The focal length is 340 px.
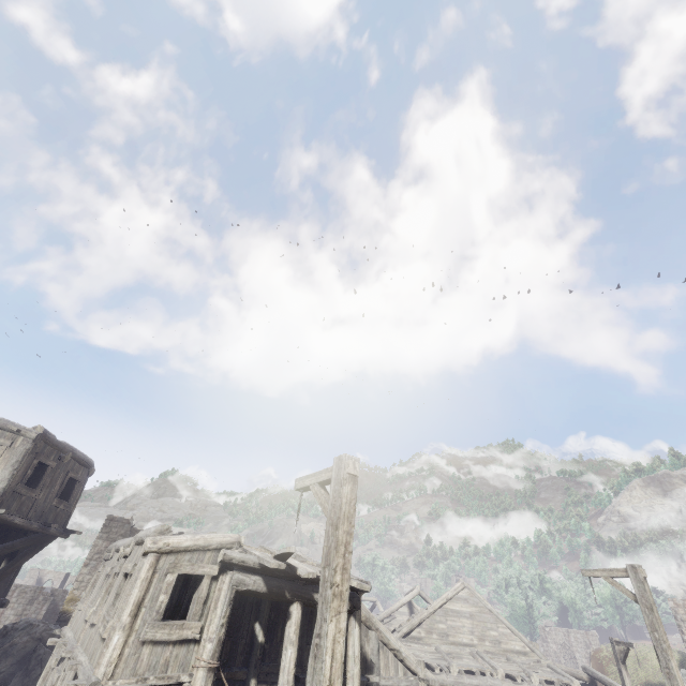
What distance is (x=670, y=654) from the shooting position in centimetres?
823

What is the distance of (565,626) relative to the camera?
62094 mm

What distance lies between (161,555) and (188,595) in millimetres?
2712

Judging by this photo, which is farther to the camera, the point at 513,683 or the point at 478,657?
the point at 478,657

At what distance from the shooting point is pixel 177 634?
827cm

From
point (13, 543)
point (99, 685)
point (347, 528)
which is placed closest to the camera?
point (347, 528)

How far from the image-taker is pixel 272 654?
35.9 feet

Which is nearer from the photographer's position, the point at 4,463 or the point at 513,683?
the point at 4,463

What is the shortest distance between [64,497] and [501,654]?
23941 millimetres

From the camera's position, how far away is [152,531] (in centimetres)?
906

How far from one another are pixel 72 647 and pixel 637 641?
96808 millimetres

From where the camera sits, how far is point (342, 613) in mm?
4051

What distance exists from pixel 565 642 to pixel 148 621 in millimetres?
53240

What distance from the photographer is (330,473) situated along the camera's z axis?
208 inches

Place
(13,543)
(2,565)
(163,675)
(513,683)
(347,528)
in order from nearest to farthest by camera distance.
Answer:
(347,528) → (163,675) → (13,543) → (2,565) → (513,683)

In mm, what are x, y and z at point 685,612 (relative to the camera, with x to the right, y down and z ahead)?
(21092, 16603, 21125)

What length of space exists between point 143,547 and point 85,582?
70.8 feet

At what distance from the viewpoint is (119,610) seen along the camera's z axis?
8.03 metres

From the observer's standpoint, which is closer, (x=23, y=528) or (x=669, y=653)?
(x=669, y=653)

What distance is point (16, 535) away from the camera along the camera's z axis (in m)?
15.8

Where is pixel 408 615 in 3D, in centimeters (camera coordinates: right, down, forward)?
(592, 2452, 3083)

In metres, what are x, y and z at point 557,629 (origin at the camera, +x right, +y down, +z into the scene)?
(26.08, 34.80, 41.62)

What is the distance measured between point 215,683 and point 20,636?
1594 cm
